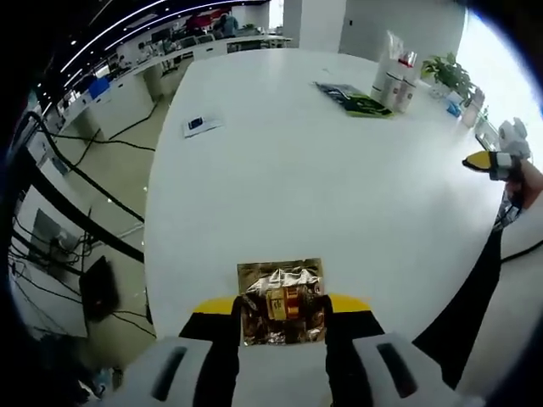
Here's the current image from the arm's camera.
closer to viewer the spot at pixel <320, 277> vs the spot at pixel <196, 128> = the spot at pixel <320, 277>
distance from camera to the spot at pixel <334, 122> = 0.230 metres
lens-to-spot at pixel <172, 104> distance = 0.274 metres
the spot at pixel <311, 209>/the spot at pixel <254, 256> farther from lens = the spot at pixel <311, 209>
Euclidean the spot at pixel <172, 104>–the spot at pixel <311, 209> = 0.361 metres
depth to the spot at pixel <209, 191> = 0.162 metres
